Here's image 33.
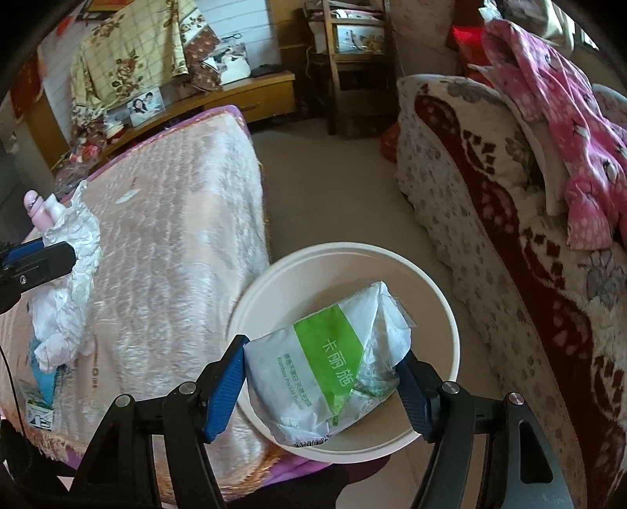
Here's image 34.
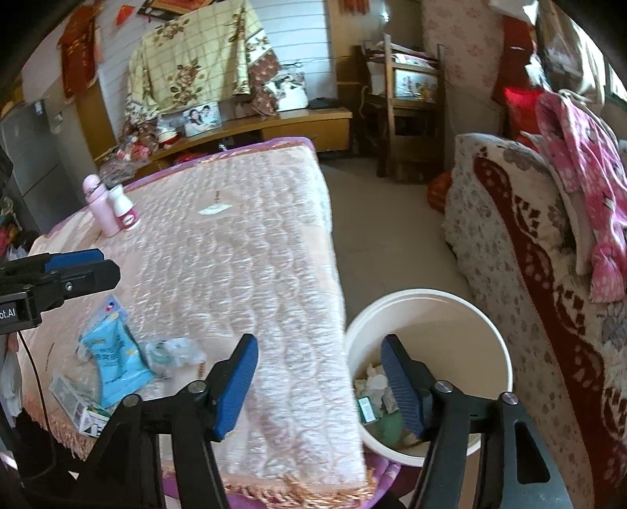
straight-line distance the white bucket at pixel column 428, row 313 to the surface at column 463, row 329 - 7.0 centimetres
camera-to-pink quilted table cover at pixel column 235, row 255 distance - 32.9 centimetres
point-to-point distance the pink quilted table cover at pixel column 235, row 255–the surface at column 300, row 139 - 53.6 centimetres
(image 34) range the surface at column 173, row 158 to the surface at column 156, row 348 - 163.0 centimetres
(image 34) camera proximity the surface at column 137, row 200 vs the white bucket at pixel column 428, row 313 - the white bucket at pixel column 428, row 313
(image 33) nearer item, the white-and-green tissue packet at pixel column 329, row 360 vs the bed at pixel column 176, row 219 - the white-and-green tissue packet
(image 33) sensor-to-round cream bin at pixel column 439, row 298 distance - 26.3 centimetres
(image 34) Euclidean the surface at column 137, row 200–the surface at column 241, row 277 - 54.9 centimetres
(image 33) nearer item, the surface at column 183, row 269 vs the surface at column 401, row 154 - the surface at column 183, row 269
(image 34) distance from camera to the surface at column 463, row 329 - 34.9 centimetres
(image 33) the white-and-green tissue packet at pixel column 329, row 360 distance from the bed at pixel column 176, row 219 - 27.3 centimetres
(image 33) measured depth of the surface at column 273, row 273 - 30.7 centimetres
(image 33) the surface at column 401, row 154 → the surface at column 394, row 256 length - 64.7 centimetres
